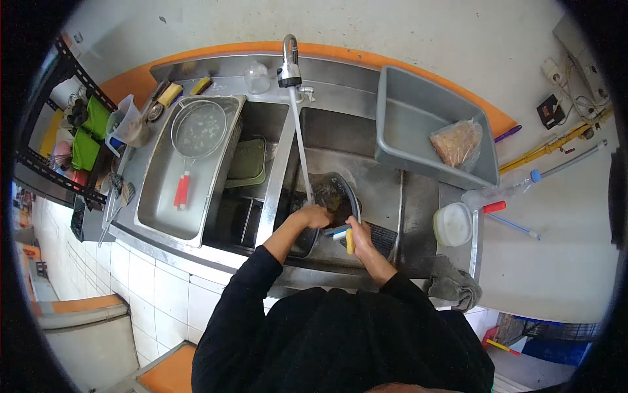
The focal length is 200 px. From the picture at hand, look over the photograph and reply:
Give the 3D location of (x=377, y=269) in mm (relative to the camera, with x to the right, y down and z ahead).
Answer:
(143, 173, 452)

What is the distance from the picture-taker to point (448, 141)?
581mm

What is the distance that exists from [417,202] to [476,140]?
35.1cm

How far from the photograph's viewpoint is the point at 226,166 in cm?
65.4

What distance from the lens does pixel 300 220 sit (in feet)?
1.527

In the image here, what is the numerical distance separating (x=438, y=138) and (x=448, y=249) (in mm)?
384

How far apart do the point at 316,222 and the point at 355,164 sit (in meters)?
0.506

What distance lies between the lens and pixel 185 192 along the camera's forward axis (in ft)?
1.893

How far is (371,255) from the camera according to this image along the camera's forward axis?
1.543 feet

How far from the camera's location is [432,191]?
2.096 ft

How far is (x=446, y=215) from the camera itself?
54.1cm

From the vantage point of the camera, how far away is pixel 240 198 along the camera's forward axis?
2.698ft

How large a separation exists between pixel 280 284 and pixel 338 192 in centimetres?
37.1

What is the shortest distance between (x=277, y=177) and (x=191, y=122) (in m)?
0.437

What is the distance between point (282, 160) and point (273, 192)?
0.321 ft

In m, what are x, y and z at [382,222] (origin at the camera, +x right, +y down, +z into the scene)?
(0.290, 0.110, 0.870)

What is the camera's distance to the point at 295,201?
836 millimetres

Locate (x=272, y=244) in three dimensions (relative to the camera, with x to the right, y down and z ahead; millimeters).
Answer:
(-98, 98, 412)
